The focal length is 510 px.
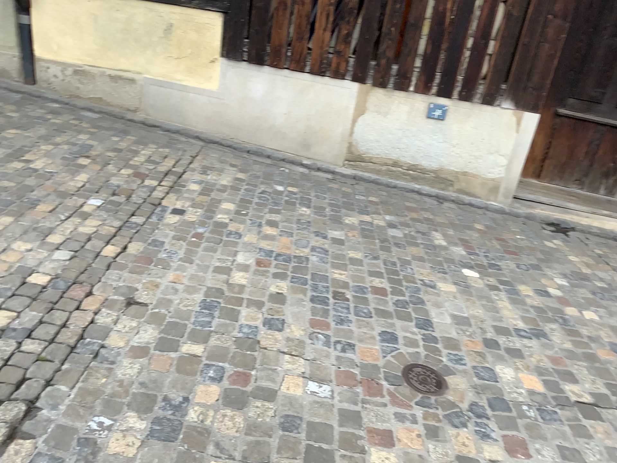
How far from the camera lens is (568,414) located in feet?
6.76

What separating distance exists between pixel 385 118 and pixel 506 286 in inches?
72.6

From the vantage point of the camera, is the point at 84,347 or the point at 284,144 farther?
the point at 284,144

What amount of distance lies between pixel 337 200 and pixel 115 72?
2.25 metres

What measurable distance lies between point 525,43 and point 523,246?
156 cm

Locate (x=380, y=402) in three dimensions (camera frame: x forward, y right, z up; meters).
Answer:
(1.94, 0.29, -0.65)

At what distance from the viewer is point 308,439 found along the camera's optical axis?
1.72 metres

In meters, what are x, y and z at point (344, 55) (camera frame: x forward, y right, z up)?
(4.12, 0.33, 1.42)

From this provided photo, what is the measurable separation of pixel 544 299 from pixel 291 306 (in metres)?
1.55

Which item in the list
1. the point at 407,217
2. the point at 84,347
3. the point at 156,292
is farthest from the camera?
the point at 407,217

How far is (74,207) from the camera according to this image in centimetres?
289

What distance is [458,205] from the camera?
14.1 feet

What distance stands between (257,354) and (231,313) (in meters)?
0.30

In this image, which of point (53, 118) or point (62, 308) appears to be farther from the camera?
point (53, 118)

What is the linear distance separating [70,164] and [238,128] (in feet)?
4.92

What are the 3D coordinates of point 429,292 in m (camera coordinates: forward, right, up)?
(2.81, 0.69, -0.33)

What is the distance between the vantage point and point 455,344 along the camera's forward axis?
2.38m

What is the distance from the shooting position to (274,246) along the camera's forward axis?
9.80ft

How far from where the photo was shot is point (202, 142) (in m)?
4.42

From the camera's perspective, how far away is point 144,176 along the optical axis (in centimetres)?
351

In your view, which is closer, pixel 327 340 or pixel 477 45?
pixel 327 340

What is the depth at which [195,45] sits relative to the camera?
4.22m

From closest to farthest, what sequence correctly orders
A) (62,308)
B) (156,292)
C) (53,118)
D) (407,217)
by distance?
(62,308), (156,292), (407,217), (53,118)
